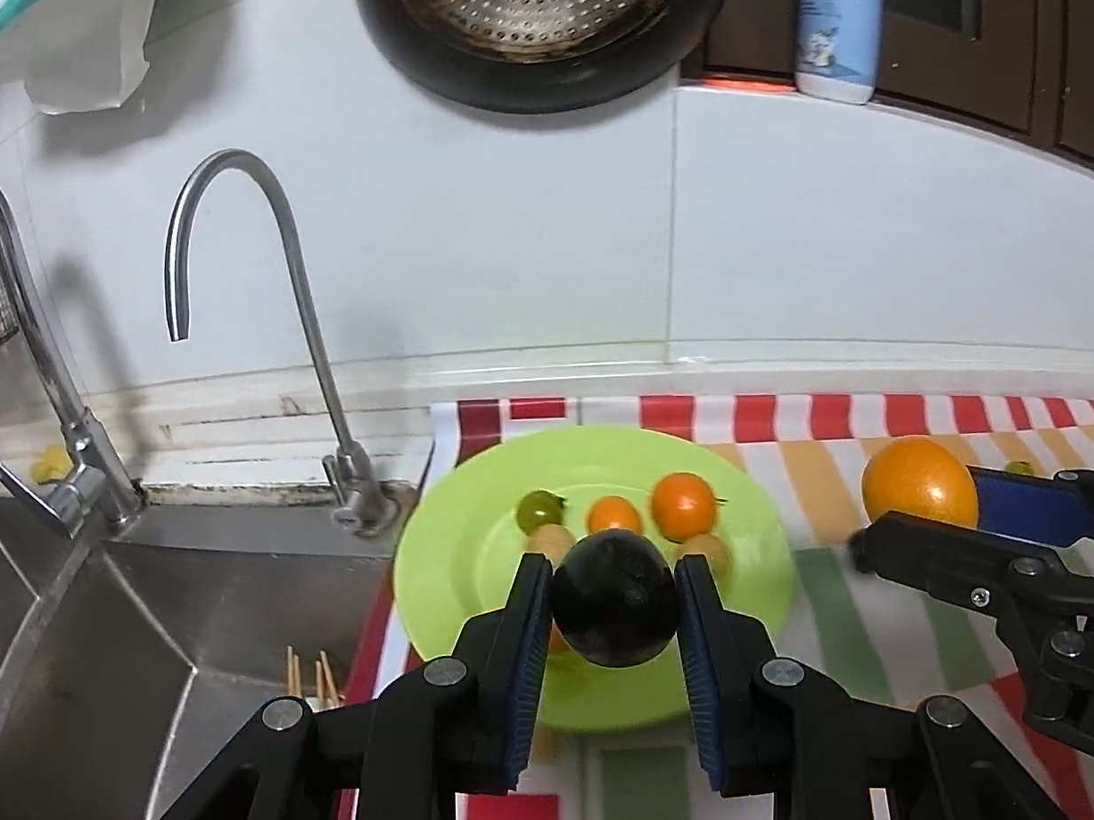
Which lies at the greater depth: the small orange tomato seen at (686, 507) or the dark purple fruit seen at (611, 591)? small orange tomato
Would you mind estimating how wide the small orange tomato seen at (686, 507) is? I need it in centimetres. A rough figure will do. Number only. 4
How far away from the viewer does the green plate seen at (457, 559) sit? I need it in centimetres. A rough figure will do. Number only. 30
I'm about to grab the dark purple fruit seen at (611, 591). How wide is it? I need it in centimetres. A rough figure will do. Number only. 3
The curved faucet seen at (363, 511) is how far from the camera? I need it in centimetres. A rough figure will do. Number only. 32
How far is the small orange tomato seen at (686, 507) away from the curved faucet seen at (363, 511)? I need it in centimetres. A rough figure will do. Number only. 20
